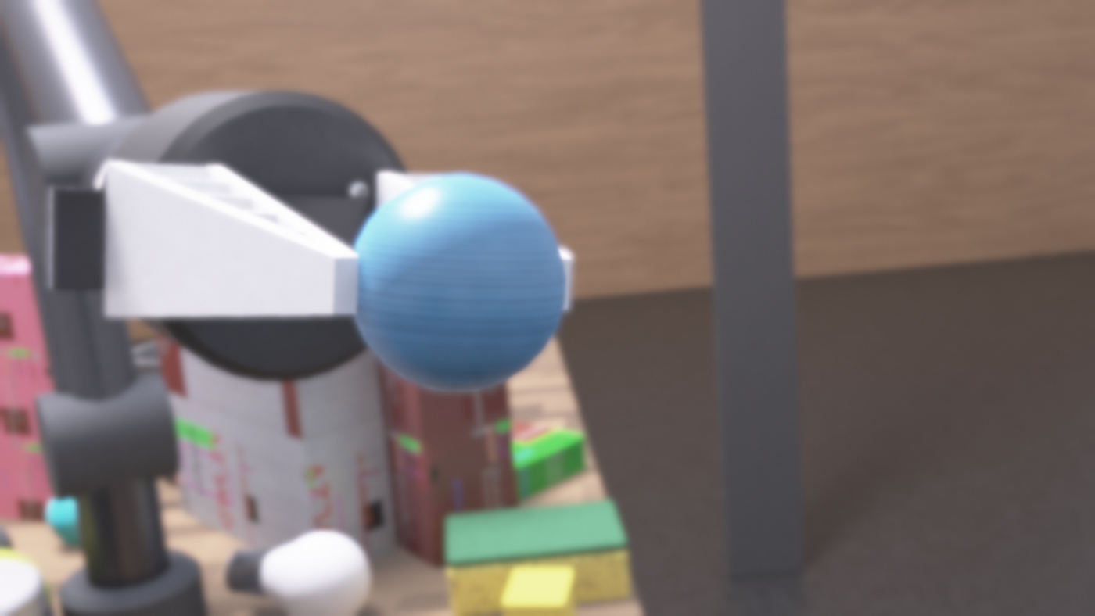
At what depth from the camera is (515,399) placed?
42.23 inches

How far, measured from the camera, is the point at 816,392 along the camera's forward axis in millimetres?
3144

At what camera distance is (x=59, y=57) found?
0.515 metres

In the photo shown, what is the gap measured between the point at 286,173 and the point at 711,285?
4102mm

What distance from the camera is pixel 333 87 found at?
4116 mm

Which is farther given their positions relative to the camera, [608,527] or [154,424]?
[608,527]

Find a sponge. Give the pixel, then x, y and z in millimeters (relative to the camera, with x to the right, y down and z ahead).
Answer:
[535, 546], at (-7, 130, 696)

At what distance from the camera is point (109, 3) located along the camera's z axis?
3997 mm

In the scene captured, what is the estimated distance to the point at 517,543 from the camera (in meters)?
0.702

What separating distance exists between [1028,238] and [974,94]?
54.4 centimetres

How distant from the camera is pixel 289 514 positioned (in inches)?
30.02

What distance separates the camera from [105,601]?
668mm

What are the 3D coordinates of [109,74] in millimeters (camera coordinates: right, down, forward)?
(-173, -92, 507)

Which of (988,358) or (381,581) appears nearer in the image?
(381,581)

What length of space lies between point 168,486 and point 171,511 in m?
0.053

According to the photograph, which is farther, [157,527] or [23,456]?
[23,456]

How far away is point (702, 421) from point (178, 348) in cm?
226.5

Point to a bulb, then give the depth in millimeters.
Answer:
(303, 576), 673 millimeters

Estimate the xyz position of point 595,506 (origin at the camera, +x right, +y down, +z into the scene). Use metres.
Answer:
(0.028, 0.116, 0.745)
